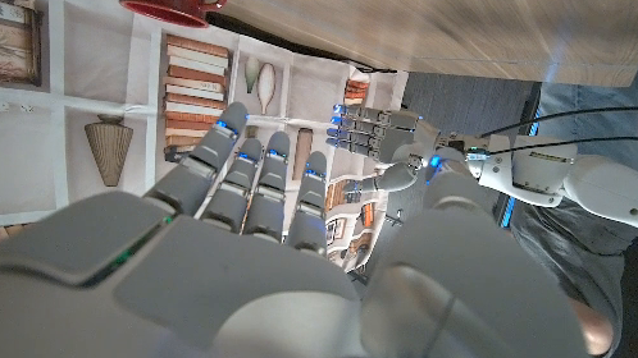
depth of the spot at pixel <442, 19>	41.2 cm
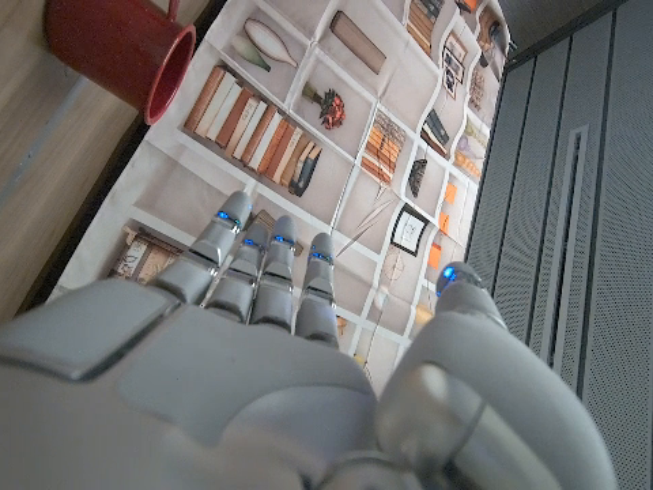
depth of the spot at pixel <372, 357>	71.2 cm
